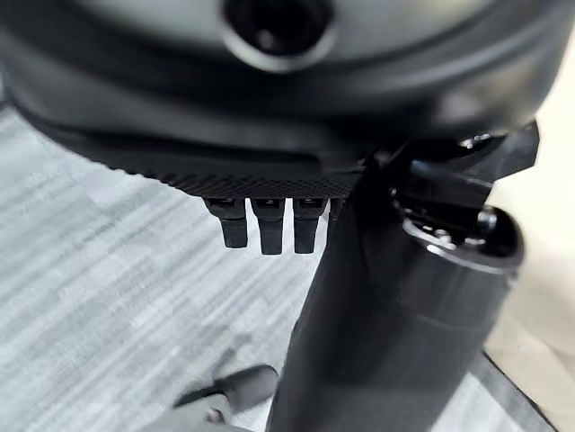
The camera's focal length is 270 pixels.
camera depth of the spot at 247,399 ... 55 centimetres
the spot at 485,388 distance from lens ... 73 centimetres
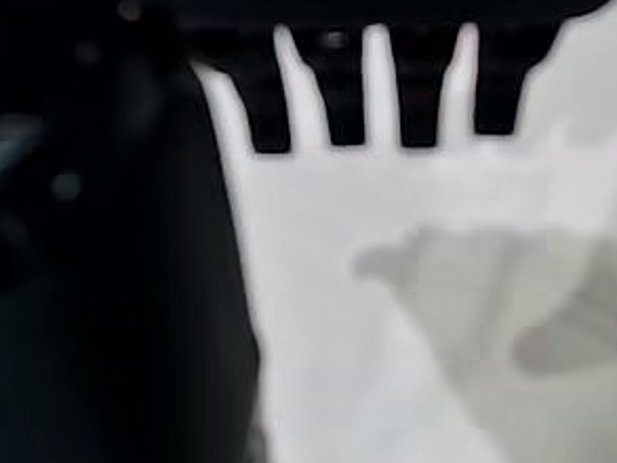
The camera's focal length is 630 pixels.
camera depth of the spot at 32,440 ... 8 centimetres
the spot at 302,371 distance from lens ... 34 centimetres
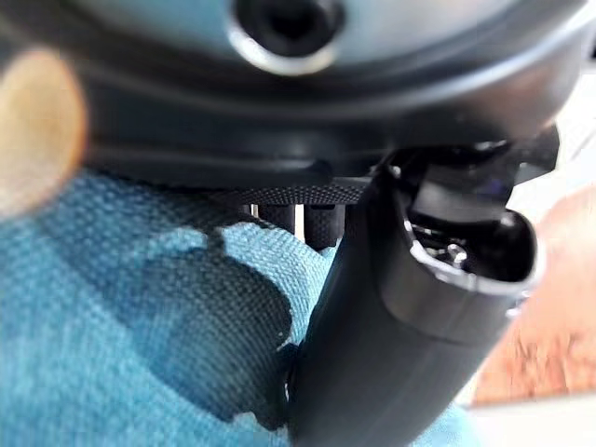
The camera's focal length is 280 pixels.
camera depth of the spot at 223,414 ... 8 centimetres
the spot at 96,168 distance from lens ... 6 centimetres
